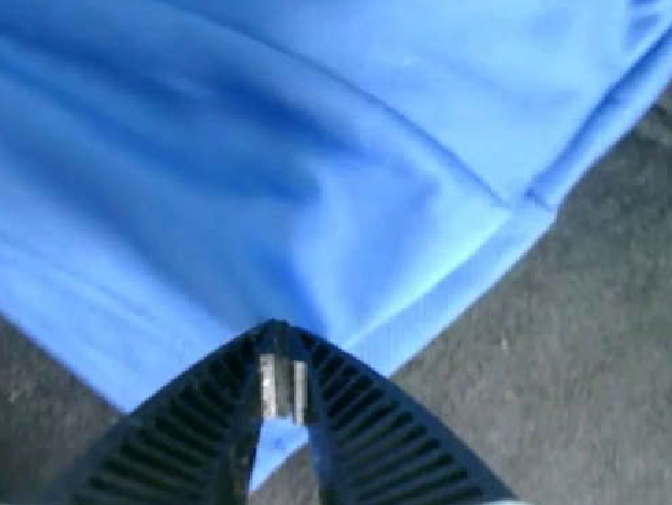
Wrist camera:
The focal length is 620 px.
point x=579, y=93 distance from viewpoint = 144 millimeters
point x=474, y=237 camera distance = 143 millimeters
the blue fabric seen at x=222, y=127 to point x=474, y=237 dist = 62 millimeters
the blue fabric seen at x=222, y=127 depth estimate = 133 millimeters
